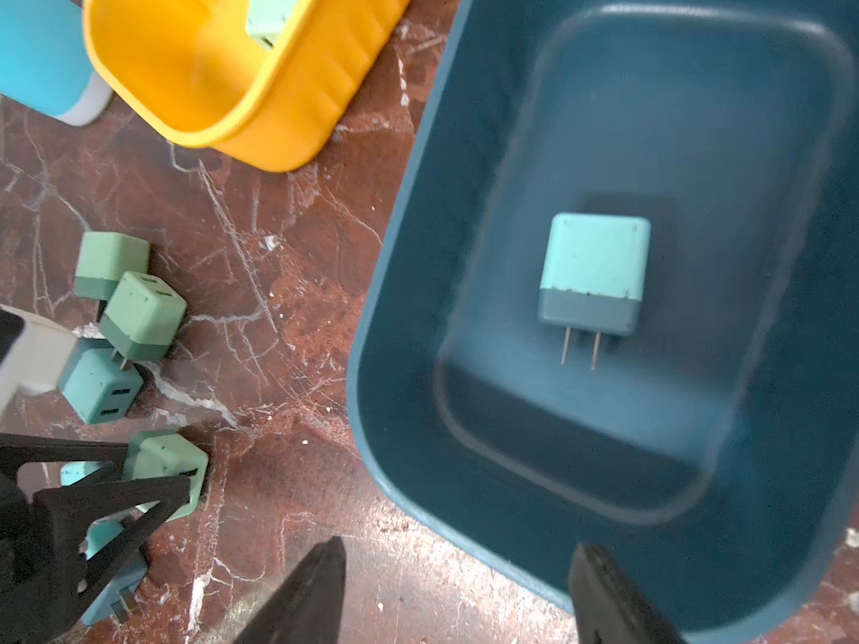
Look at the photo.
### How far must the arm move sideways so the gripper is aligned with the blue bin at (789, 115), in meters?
0.140 to the right

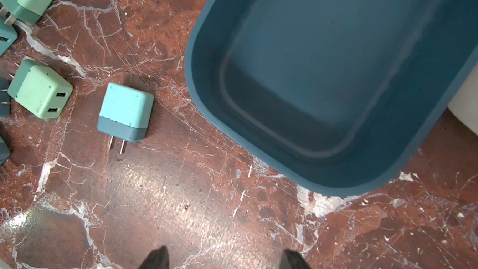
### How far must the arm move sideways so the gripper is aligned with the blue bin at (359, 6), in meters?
0.119 to the right

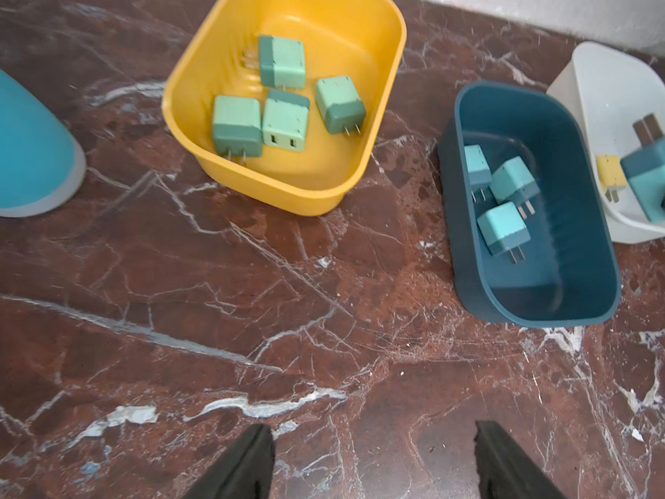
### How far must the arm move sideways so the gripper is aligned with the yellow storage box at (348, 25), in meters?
0.027 to the left

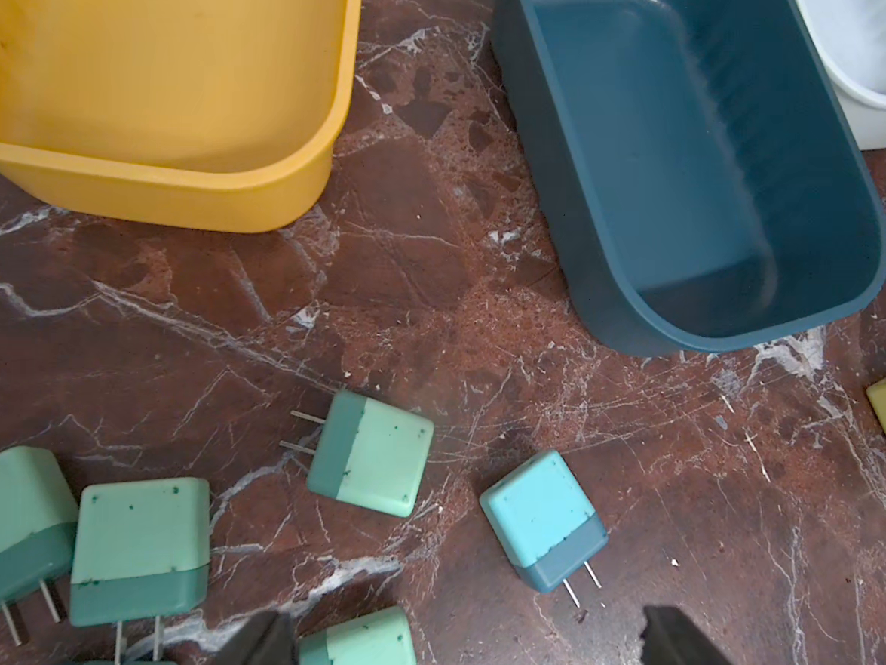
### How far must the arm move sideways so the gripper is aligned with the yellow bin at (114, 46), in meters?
0.172 to the left

